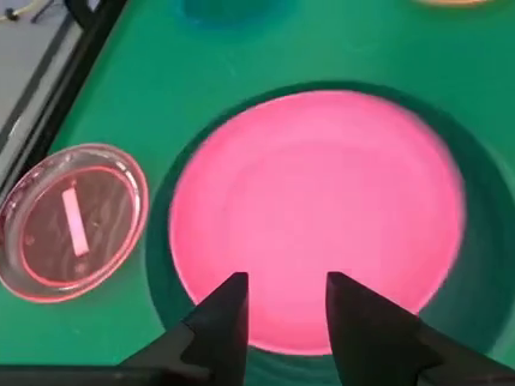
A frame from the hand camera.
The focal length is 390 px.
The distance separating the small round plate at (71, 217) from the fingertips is 315 mm.
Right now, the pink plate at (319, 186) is 200 mm from the gripper tips.
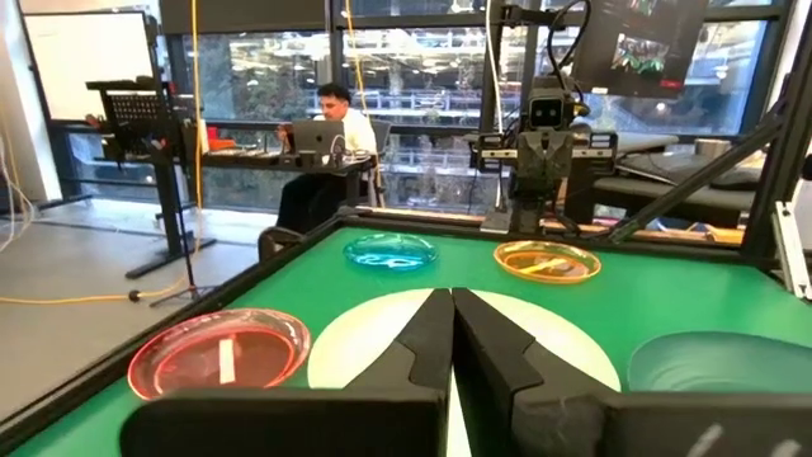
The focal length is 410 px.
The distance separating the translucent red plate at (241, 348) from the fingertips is 376 mm.
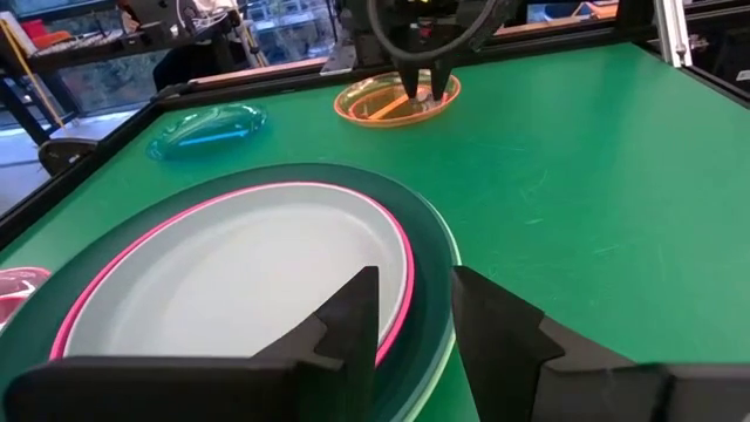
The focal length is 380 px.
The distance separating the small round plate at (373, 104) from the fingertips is 424 mm.
